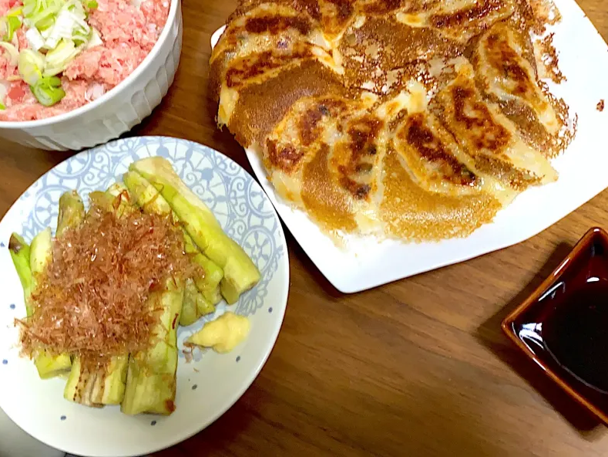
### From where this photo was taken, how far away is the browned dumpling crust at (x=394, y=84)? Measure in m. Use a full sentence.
The camera is separated from the browned dumpling crust at (x=394, y=84) by 0.458 meters.

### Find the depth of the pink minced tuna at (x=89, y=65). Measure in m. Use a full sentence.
The camera depth at the pink minced tuna at (x=89, y=65) is 0.428 meters.

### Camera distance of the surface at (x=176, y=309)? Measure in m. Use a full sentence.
The surface at (x=176, y=309) lies at roughly 0.404 meters from the camera.

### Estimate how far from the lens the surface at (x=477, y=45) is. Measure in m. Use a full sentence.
Along the camera's viewing axis, the surface at (x=477, y=45) is 0.454 meters out.

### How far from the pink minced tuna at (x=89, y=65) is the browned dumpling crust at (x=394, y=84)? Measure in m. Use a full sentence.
The distance of the browned dumpling crust at (x=394, y=84) from the pink minced tuna at (x=89, y=65) is about 0.174 meters.

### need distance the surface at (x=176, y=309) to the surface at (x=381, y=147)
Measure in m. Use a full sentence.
The segment joining the surface at (x=176, y=309) and the surface at (x=381, y=147) has a length of 0.143 meters.

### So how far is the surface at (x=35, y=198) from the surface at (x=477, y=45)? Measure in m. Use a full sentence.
The Euclidean distance from the surface at (x=35, y=198) to the surface at (x=477, y=45) measures 0.266 meters.

